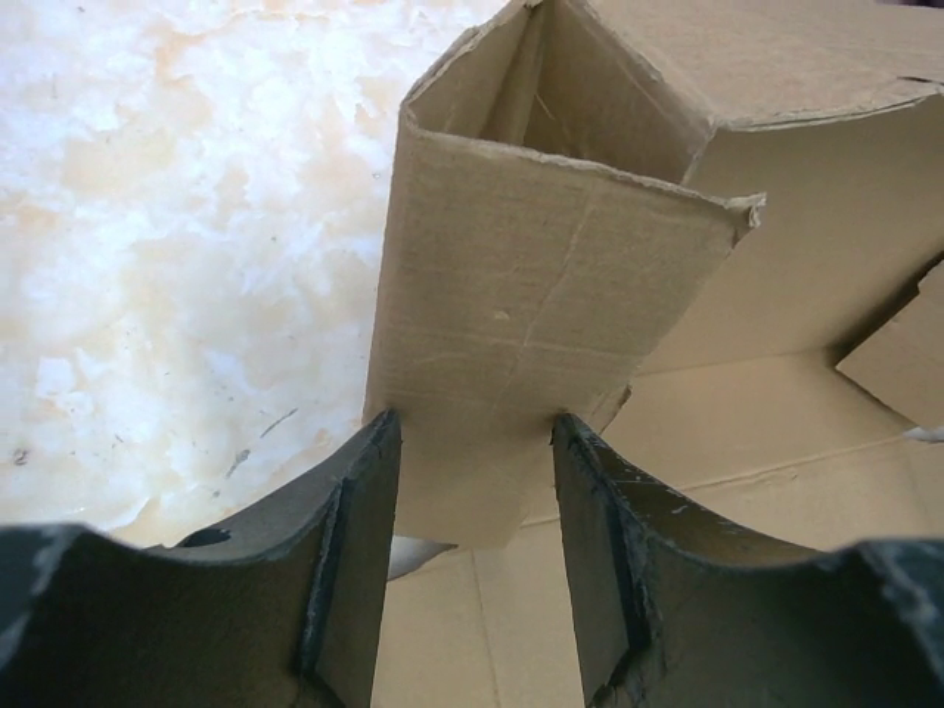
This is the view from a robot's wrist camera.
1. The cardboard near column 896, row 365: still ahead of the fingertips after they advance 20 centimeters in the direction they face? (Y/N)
N
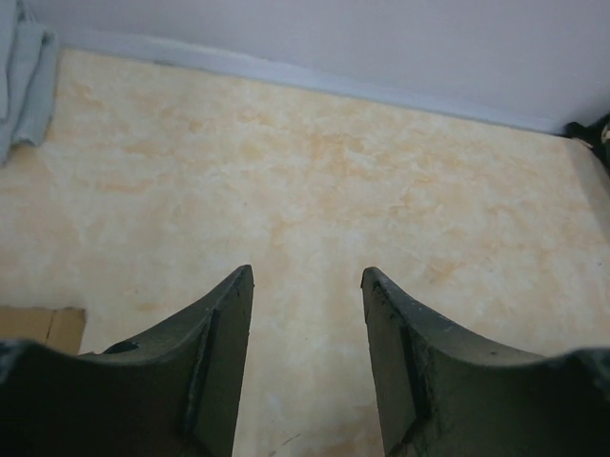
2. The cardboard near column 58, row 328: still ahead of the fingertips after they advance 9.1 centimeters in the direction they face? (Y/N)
N
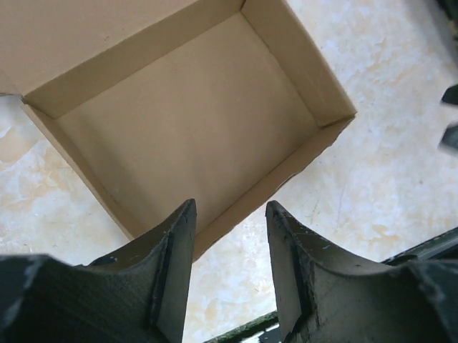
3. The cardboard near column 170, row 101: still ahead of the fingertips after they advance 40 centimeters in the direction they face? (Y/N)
N
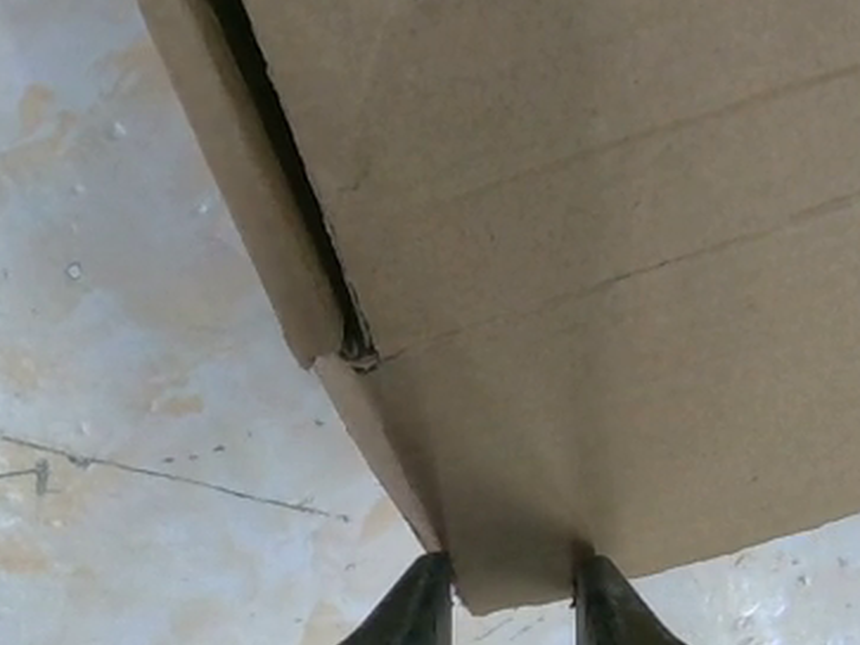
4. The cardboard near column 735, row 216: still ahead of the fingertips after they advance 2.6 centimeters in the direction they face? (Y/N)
N
